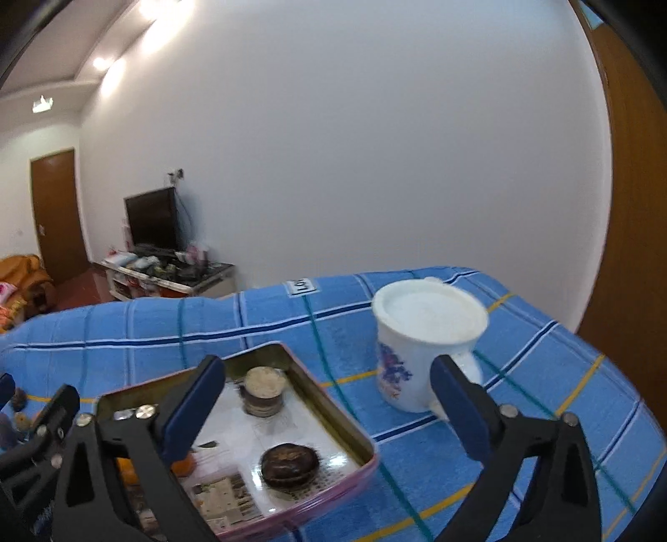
* **farther target (pixel (186, 252), pixel (252, 296)):** pixel (186, 252)
* **viewer distance to pixel (289, 240):** 51.0 in
* **pixel (506, 190) camera distance:** 30.8 in
* **camera-to-pixel (286, 474) distance:** 5.0 in
* **pixel (359, 136) z-depth:** 37.6 in
* **est. distance pixel (186, 252) to pixel (286, 474):** 63.7 in
